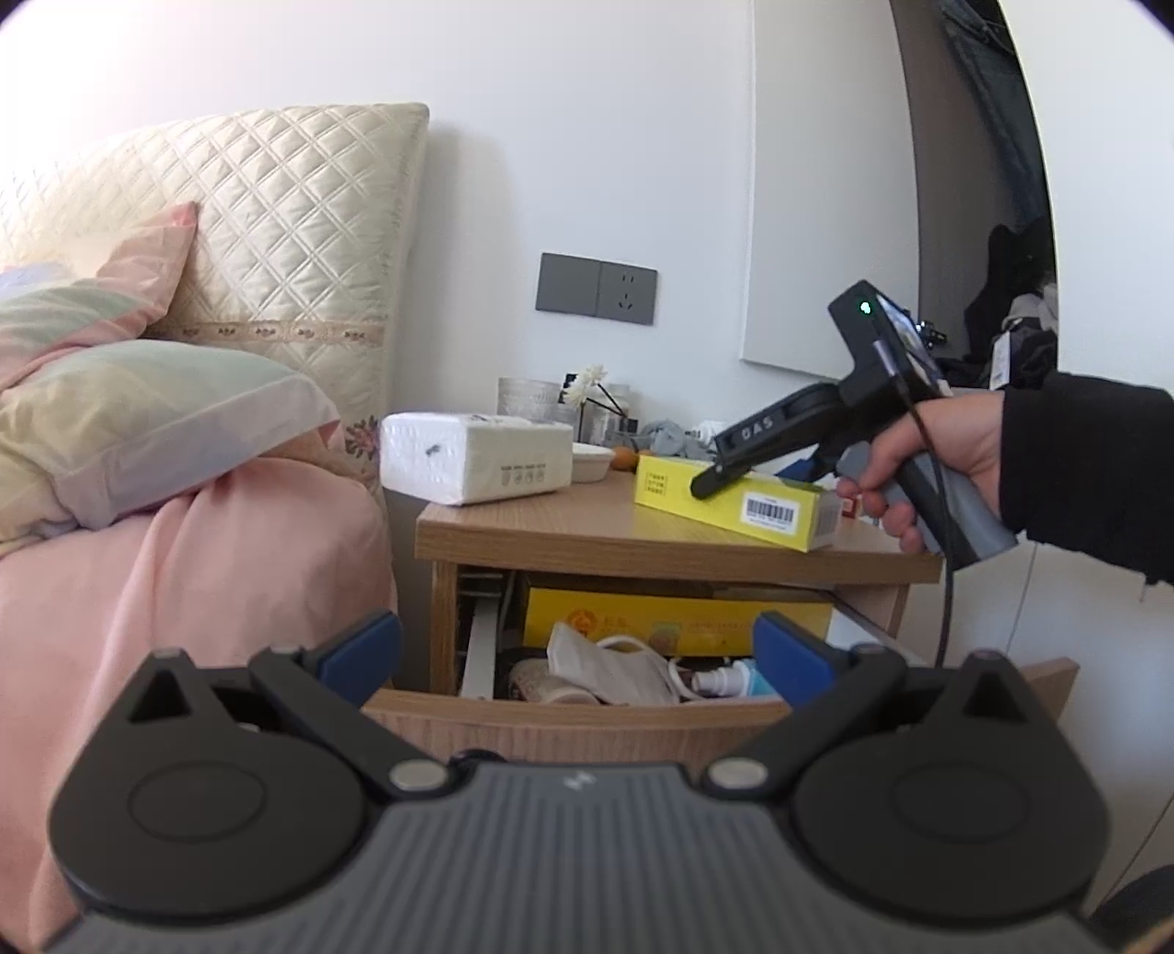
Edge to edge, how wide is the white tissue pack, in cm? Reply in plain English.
For the white tissue pack, the width is 5.8 centimeters.

